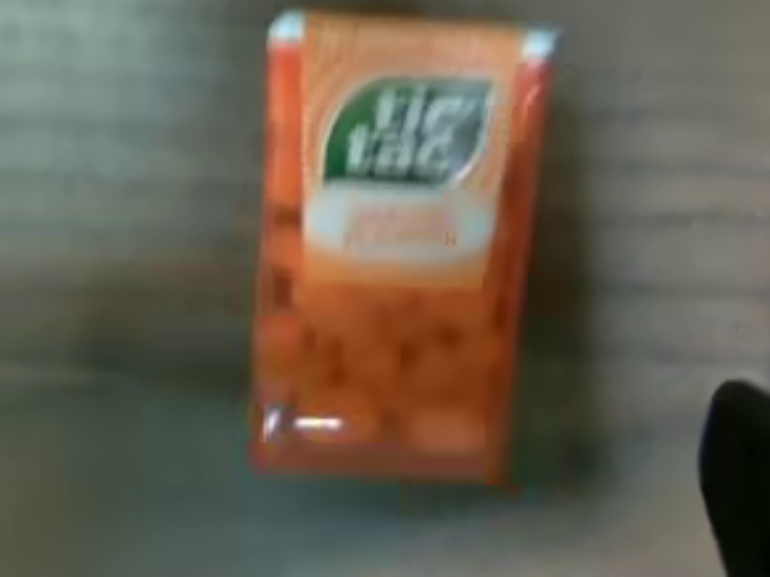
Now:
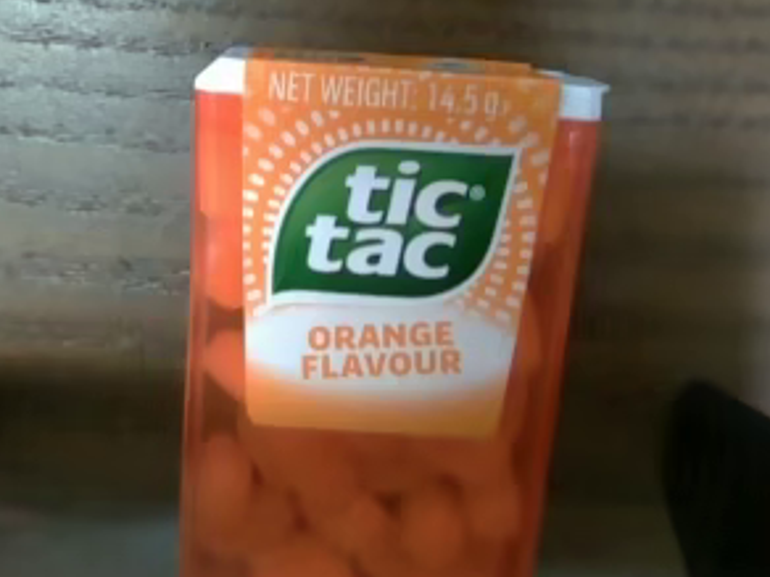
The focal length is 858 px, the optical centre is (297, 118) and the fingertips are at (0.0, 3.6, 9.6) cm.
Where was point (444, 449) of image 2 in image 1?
[446, 297]
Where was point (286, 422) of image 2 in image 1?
[334, 279]
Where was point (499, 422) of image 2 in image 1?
[484, 279]
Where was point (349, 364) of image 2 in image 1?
[377, 236]
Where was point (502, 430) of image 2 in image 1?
[486, 285]
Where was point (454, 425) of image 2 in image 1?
[453, 281]
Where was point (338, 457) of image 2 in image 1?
[371, 304]
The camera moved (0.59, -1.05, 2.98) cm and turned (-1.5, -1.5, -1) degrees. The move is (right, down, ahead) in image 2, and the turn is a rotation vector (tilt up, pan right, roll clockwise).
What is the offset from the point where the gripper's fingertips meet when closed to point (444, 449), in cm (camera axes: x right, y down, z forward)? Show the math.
Same point in image 1: (446, 297)
Lens distortion: small
With the camera's turn undone = (446, 297) rotated by (1.5, 1.5, 1) degrees = (465, 277)
Parallax in y = 277 - 449 = -172 px
Pixels from centre = 277 - 118 = 159 px
Depth = (focal length * move down - pixels from centre * move ahead) / parallax = (858 * (-1.05) - 159 * 2.98) / (-172) = (-900.9 - 473.82) / (-172) = -1374.72 / (-172) = 8.0 cm
Right of the camera = (x - centre x) * depth / focal length = (444 - 297) * 8.0 / 858 = 1.4 cm
Down from the camera = (y - centre y) * depth / focal length = (449 - 118) * 8.0 / 858 = 3.1 cm
Offset = (right, down, depth) - fingertips = (1.4, 3.1, 8.0) - (0.0, 3.6, 9.6) = (1.4, -0.5, -1.6) cm
Would closing now pinch that exact spot? maybe
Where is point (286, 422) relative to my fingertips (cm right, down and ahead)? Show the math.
Same point in image 1: (334, 279)
Lens distortion: small
With the camera's turn undone = (334, 279) rotated by (1.5, 1.5, 1) degrees = (354, 257)
Parallax in y = 257 - 422 = -165 px
Pixels from centre = 257 - 118 = 139 px
Depth = (focal length * move down - pixels from centre * move ahead) / parallax = (858 * (-1.05) - 139 * 2.98) / (-165) = (-900.9 - 414.22) / (-165) = -1315.12 / (-165) = 8.0 cm
Right of the camera = (x - centre x) * depth / focal length = (286 - 297) * 8.0 / 858 = -0.1 cm
Down from the camera = (y - centre y) * depth / focal length = (422 - 118) * 8.0 / 858 = 2.8 cm
Offset = (right, down, depth) - fingertips = (-0.1, 2.8, 8.0) - (0.0, 3.6, 9.6) = (-0.1, -0.8, -1.6) cm
Would closing now pinch that exact spot? maybe
